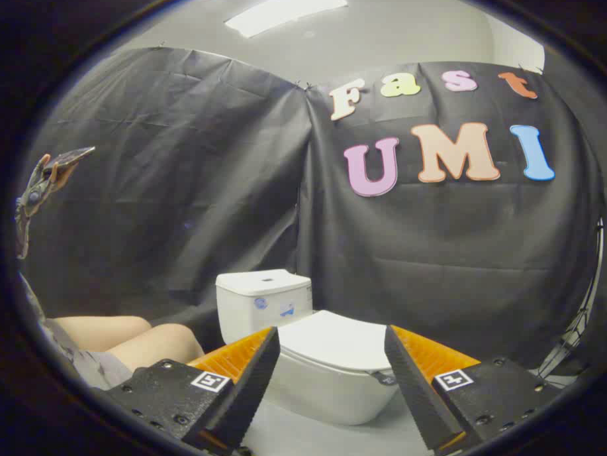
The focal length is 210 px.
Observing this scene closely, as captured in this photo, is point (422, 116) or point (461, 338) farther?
point (422, 116)

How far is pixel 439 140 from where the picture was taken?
0.672m

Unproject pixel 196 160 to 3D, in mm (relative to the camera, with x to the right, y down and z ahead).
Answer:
(-472, -328, 794)

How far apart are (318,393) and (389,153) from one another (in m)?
1.050

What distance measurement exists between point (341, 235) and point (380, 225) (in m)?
0.189

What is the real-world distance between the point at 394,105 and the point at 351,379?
4.102ft

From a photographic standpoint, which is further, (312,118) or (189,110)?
(312,118)

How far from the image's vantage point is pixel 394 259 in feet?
2.516

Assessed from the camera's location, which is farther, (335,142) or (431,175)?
(335,142)

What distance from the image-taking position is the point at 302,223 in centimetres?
104.1

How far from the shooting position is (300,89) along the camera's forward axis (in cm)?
119.1

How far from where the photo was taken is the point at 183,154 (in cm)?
75.1

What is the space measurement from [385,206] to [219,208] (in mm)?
690

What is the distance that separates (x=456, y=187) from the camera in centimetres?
64.2

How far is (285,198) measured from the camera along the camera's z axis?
106.5 centimetres

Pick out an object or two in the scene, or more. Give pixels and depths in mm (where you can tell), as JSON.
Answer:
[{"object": "closed toilet lid", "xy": [333, 342], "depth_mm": 509}, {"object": "tank", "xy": [263, 286]}]

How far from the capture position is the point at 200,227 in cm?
79.3

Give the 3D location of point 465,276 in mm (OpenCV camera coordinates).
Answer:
(570, 198, 584)
